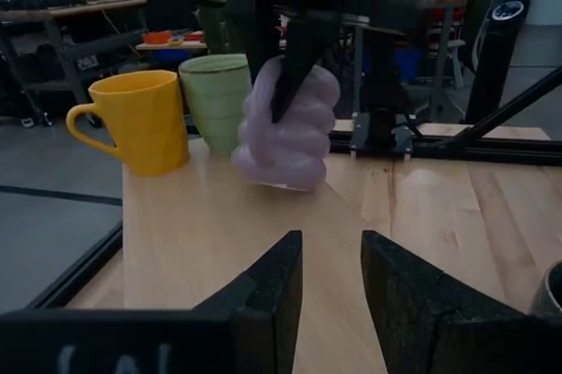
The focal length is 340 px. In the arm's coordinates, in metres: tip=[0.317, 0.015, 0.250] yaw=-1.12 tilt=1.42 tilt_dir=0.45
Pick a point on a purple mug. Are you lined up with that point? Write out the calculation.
Purple mug: at (286, 124)
Where the gripper would land if it went straight down: below the picture
Offset right in the picture ≈ -0.026 m
Offset up in the picture ≈ 0.171 m
Picture right, in the arm's axes = (cos(yaw), sin(yaw)) = (cos(-1.12), sin(-1.12)) = (0.436, -0.900)
Picture up, in the arm's axes = (-sin(yaw), cos(yaw)) = (0.900, 0.436)
Move = offset right × picture right + offset up × picture up = -0.026 × (0.436, -0.900) + 0.171 × (0.900, 0.436) = (0.143, 0.098) m
New position = tip + move = (0.317, 0.015) + (0.143, 0.098) = (0.460, 0.113) m
Length of the move = √(0.143² + 0.098²) = 0.173 m
Lined up (within 0.02 m)? 0.173 ≥ 0.02, so no
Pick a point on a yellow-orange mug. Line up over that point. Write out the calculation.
Yellow-orange mug: at (145, 118)
Where the gripper would land if it went straight down: below the picture
Offset right in the picture ≈ -0.175 m
Offset up in the picture ≈ 0.247 m
Picture right, in the arm's axes = (cos(yaw), sin(yaw)) = (cos(-1.12), sin(-1.12)) = (0.436, -0.900)
Picture up, in the arm's axes = (-sin(yaw), cos(yaw)) = (0.900, 0.436)
Move = offset right × picture right + offset up × picture up = -0.175 × (0.436, -0.900) + 0.247 × (0.900, 0.436) = (0.146, 0.265) m
New position = tip + move = (0.317, 0.015) + (0.146, 0.265) = (0.463, 0.280) m
Length of the move = √(0.146² + 0.265²) = 0.303 m
Lined up before the move (within 0.02 m)? 0.303 ≥ 0.02, so no
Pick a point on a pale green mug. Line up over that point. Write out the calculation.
Pale green mug: at (218, 99)
Where the gripper would land if it went straight down: below the picture
Offset right in the picture ≈ -0.106 m
Offset up in the picture ≈ 0.280 m
Picture right, in the arm's axes = (cos(yaw), sin(yaw)) = (cos(-1.12), sin(-1.12)) = (0.436, -0.900)
Picture up, in the arm's axes = (-sin(yaw), cos(yaw)) = (0.900, 0.436)
Move = offset right × picture right + offset up × picture up = -0.106 × (0.436, -0.900) + 0.280 × (0.900, 0.436) = (0.206, 0.217) m
New position = tip + move = (0.317, 0.015) + (0.206, 0.217) = (0.523, 0.232) m
Length of the move = √(0.206² + 0.217²) = 0.299 m
Lined up before the move (within 0.02 m)? 0.299 ≥ 0.02, so no
